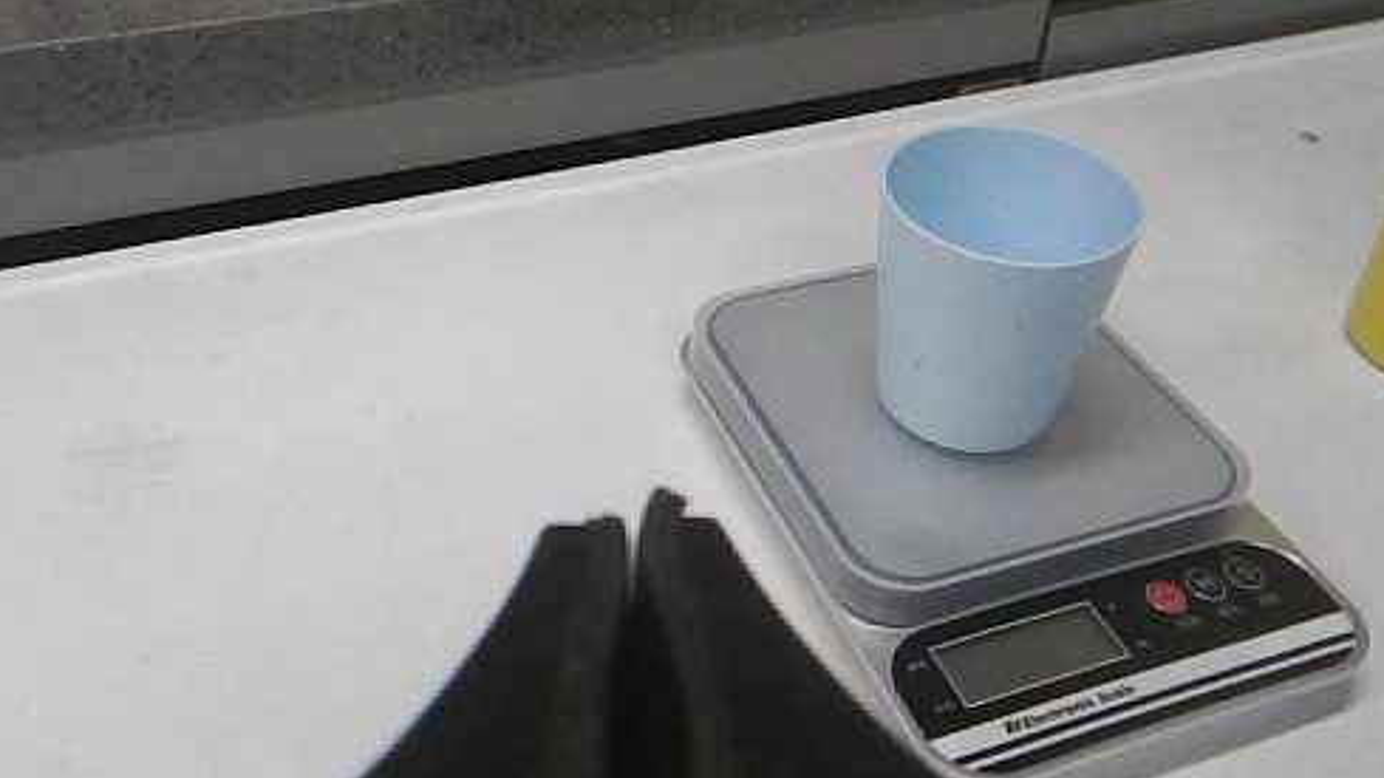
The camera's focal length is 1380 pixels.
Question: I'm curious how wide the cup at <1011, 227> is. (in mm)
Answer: 66 millimeters

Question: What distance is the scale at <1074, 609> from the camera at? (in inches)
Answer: 16.2 inches

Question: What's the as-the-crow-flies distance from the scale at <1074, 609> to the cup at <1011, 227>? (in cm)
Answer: 11.8 centimeters

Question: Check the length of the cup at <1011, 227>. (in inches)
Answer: 3.9 inches

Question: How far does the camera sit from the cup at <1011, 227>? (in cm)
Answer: 44.0 centimeters

